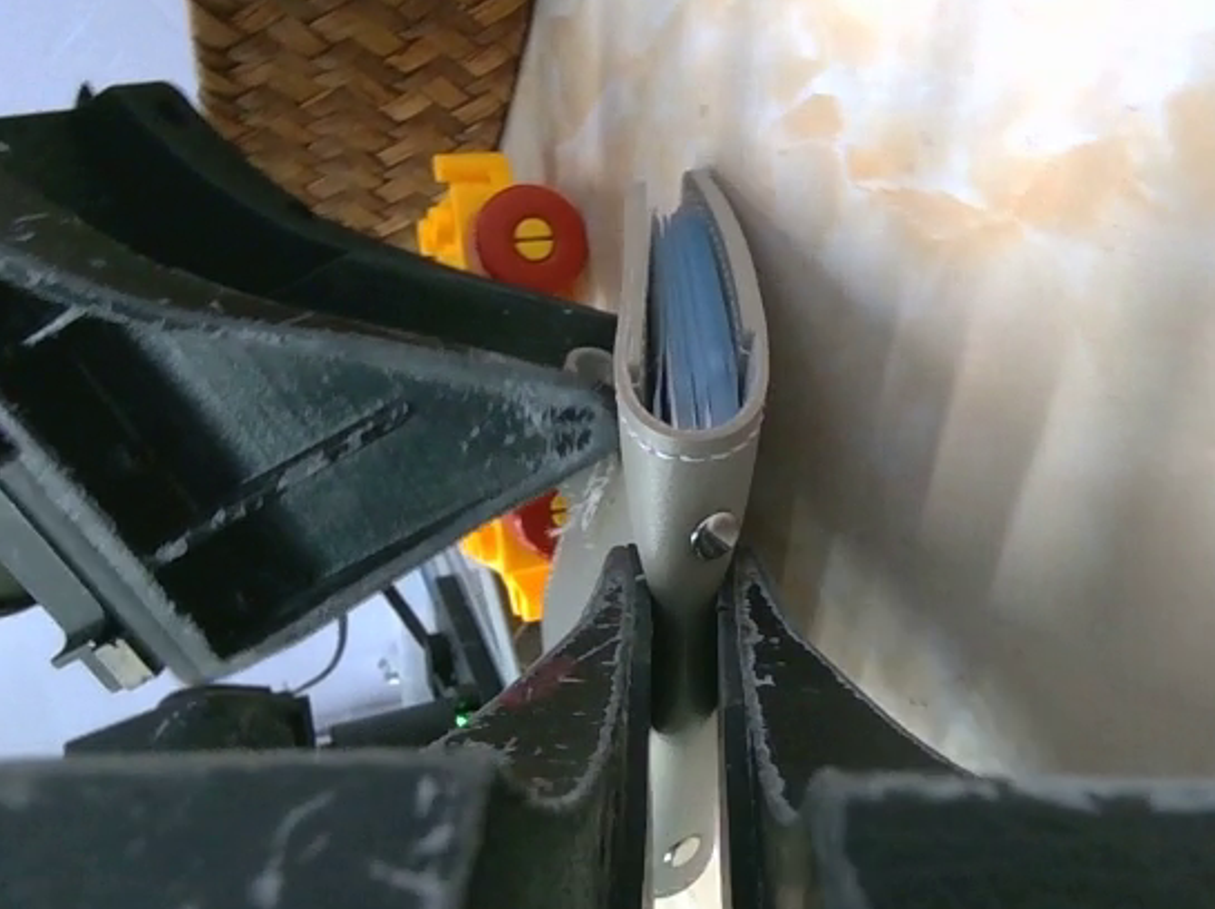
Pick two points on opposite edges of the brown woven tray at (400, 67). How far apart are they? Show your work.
Physical size ~ 7.7 cm
Edge pixels: (199, 67), (518, 67)
Apparent size = 518 - 199 = 319 px
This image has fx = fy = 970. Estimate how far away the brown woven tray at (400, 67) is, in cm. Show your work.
Distance = focal length * physical size / apparent size = 970 * 7.7 / 319 = 23.4 cm
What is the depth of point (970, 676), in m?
0.124
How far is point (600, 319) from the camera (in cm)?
19.0
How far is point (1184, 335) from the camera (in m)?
0.088
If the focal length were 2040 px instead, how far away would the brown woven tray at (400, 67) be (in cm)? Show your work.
Distance = focal length * physical size / apparent size = 2040 * 7.7 / 319 = 49.2 cm
